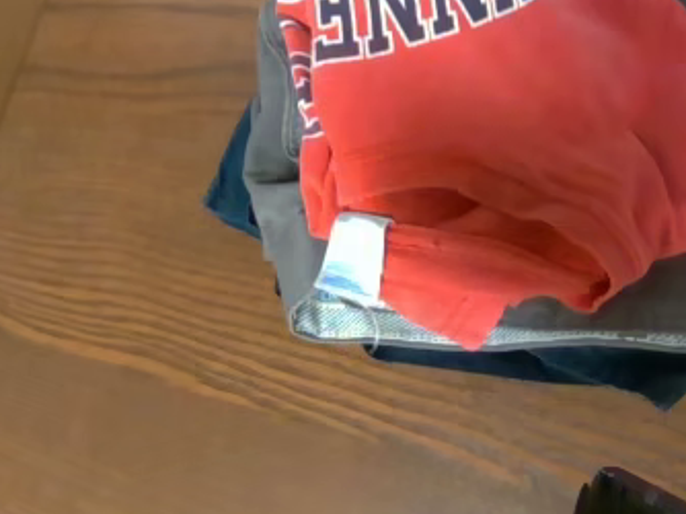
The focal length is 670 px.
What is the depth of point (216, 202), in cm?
42.1
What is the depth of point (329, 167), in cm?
30.1
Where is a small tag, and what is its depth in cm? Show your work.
Location: (354, 255)
Edges: (349, 299), (356, 215)
Size in pixels = √((356 − 349)² + (299 − 215)²) = 84 px
True size ≈ 3.5 cm
Depth = focal length × true size / size in pixels = 670 × 3.5 / 84 = 27.9 cm
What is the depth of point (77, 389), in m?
0.464
